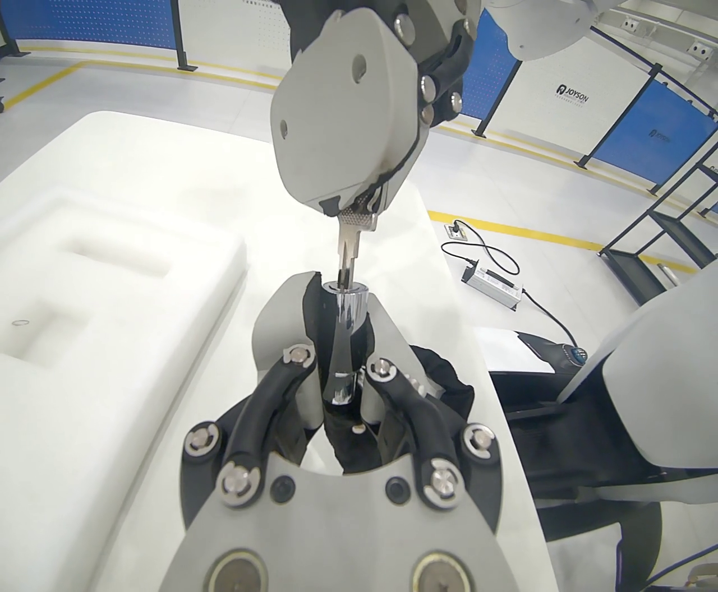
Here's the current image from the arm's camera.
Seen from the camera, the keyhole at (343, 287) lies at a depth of 0.113 m.
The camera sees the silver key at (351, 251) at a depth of 0.107 m.
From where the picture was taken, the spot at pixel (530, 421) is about 0.593 m away.
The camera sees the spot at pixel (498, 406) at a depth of 0.277 m.
